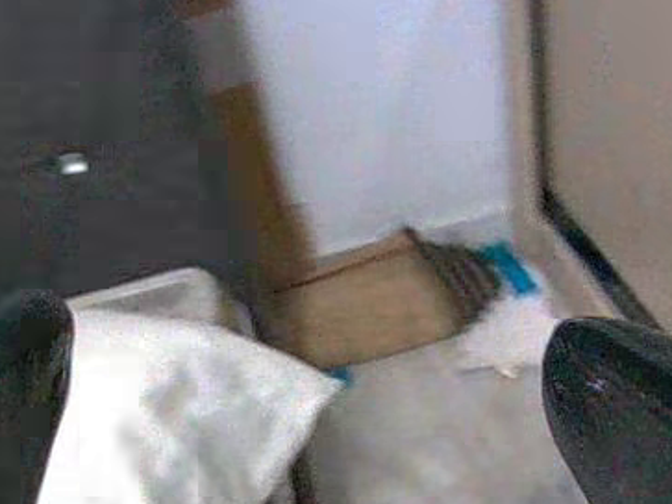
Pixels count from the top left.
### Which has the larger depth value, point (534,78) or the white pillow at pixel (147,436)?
Of point (534,78) and the white pillow at pixel (147,436), the one farther from the camera is point (534,78).

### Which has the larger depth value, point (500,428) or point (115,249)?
Of point (500,428) and point (115,249), the one farther from the camera is point (500,428).

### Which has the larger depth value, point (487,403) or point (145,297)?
Of point (487,403) and point (145,297), the one farther from the camera is point (487,403).

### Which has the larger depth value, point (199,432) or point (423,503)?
Of point (199,432) and point (423,503), the one farther from the camera is point (423,503).

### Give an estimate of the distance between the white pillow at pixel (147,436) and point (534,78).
The actual distance between the white pillow at pixel (147,436) and point (534,78) is close to 898 millimetres.

